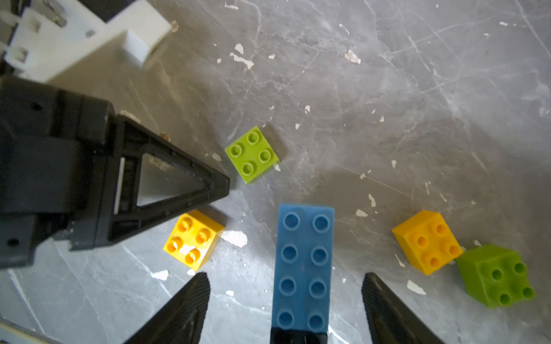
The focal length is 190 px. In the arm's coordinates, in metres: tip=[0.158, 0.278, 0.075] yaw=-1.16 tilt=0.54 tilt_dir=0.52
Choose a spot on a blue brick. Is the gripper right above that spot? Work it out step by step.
Blue brick: pixel (304, 261)
Where the gripper would land: (283, 282)
Gap right in the image ≈ 0.010 m
Gap up in the image ≈ 0.011 m
Image right, in the arm's axes = (cos(yaw), sin(yaw)) = (cos(-1.16), sin(-1.16)) = (0.399, -0.917)
Image up, in the arm's axes = (-sin(yaw), cos(yaw)) = (0.917, 0.399)
Move = gap right * image right + gap up * image up = 0.010 * (0.399, -0.917) + 0.011 * (0.917, 0.399) = (0.014, -0.005) m
New position = tip + move = (0.158, 0.278) + (0.014, -0.005) = (0.172, 0.273) m
Length of the move = sqrt(0.014^2 + (-0.005)^2) = 0.015 m
Lined up (within 0.02 m)? 0.015 < 0.02, so yes
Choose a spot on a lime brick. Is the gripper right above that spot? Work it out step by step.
Lime brick: pixel (252, 153)
Where the gripper would land: (283, 282)
Gap right in the image ≈ -0.028 m
Gap up in the image ≈ 0.069 m
Image right, in the arm's axes = (cos(yaw), sin(yaw)) = (cos(-1.16), sin(-1.16)) = (0.399, -0.917)
Image up, in the arm's axes = (-sin(yaw), cos(yaw)) = (0.917, 0.399)
Move = gap right * image right + gap up * image up = -0.028 * (0.399, -0.917) + 0.069 * (0.917, 0.399) = (0.052, 0.053) m
New position = tip + move = (0.158, 0.278) + (0.052, 0.053) = (0.210, 0.331) m
Length of the move = sqrt(0.052^2 + 0.053^2) = 0.074 m
Lined up (within 0.02 m)? 0.074 >= 0.02, so no
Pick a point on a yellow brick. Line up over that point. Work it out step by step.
Yellow brick: pixel (194, 238)
Where the gripper would land: (283, 282)
Gap right in the image ≈ -0.071 m
Gap up in the image ≈ 0.008 m
Image right, in the arm's axes = (cos(yaw), sin(yaw)) = (cos(-1.16), sin(-1.16)) = (0.399, -0.917)
Image up, in the arm's axes = (-sin(yaw), cos(yaw)) = (0.917, 0.399)
Move = gap right * image right + gap up * image up = -0.071 * (0.399, -0.917) + 0.008 * (0.917, 0.399) = (-0.021, 0.068) m
New position = tip + move = (0.158, 0.278) + (-0.021, 0.068) = (0.137, 0.346) m
Length of the move = sqrt((-0.021)^2 + 0.068^2) = 0.071 m
Lined up already (within 0.02 m)? 0.071 >= 0.02, so no
